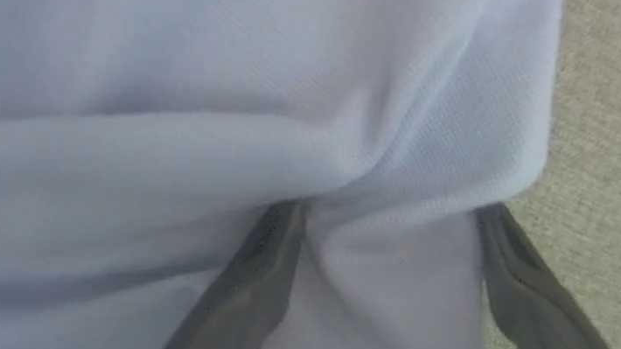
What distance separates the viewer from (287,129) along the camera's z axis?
9.0 centimetres

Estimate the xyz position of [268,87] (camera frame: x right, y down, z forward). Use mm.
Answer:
(-8, -18, 93)

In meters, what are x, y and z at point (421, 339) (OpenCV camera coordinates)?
(0.025, 0.038, 0.095)

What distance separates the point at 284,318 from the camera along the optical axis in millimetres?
99

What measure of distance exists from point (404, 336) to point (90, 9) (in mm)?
95

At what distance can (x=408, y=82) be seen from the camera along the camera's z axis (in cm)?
8.8

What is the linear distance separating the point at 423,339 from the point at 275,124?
2.28 inches

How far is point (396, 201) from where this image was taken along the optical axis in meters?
0.09

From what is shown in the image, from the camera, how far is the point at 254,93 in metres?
0.09

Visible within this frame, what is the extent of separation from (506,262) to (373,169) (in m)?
0.03

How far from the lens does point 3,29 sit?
0.09m

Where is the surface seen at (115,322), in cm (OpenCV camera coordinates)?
(-4.2, 3.2, 9.9)

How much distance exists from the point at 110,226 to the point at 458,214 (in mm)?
75

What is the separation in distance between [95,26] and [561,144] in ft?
0.34

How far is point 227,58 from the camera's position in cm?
9.3

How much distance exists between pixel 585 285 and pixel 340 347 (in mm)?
61

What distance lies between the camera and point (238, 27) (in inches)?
3.61

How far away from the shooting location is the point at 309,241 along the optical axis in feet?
0.33
